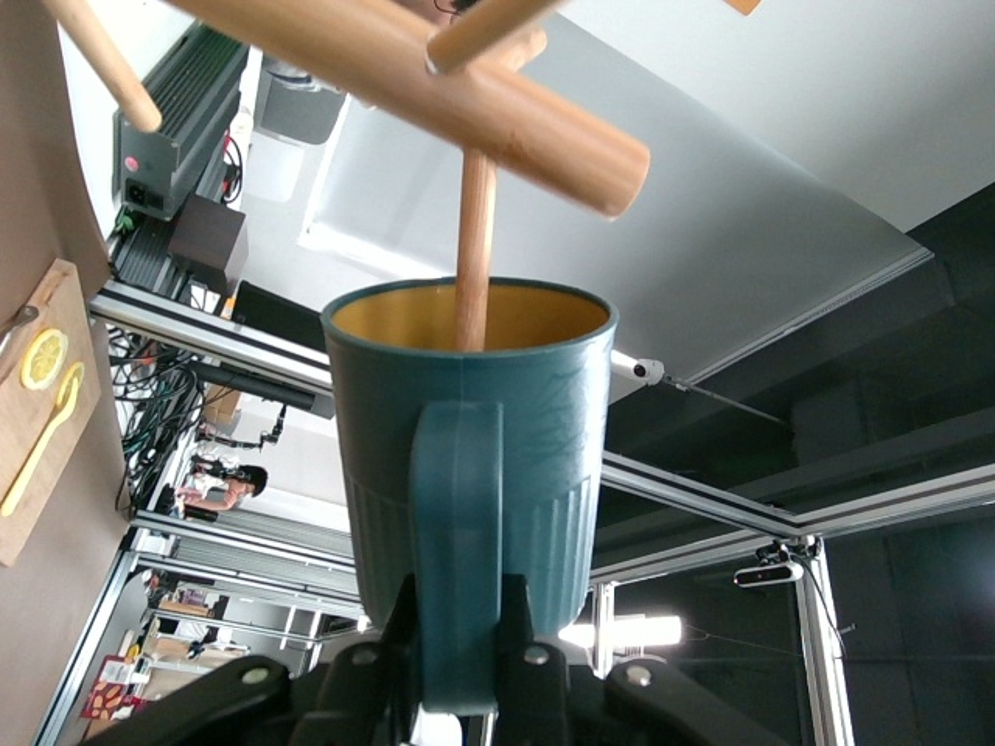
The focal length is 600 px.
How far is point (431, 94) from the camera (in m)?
0.152
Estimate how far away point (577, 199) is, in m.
0.178
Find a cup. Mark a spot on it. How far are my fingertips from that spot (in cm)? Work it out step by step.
Where the fingertips would meet: pixel (464, 607), depth ≈ 16.4 cm
Cup: pixel (471, 449), depth ≈ 12.1 cm
Ahead = object depth - fingertip depth = 12.1 - 16.4 = -4.3 cm
Right of the fingertips ≈ 0.4 cm
Down from the fingertips ≈ -4.8 cm
Distance = √(ahead² + right² + down²) = √((-4.3)² + 0.4² + (-4.8)²) = 6.5 cm
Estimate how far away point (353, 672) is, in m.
0.112
